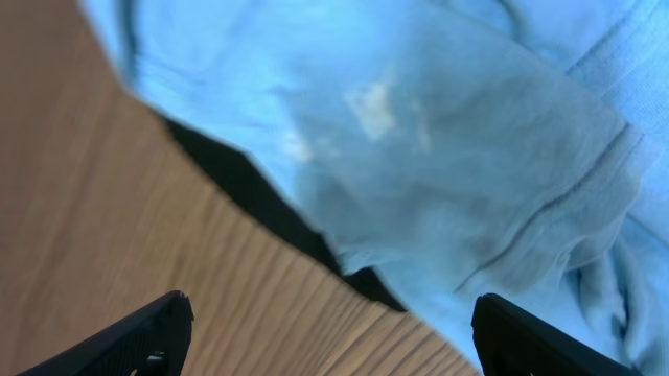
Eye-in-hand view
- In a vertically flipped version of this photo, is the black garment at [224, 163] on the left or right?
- Left
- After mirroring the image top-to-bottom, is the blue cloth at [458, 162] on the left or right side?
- Right
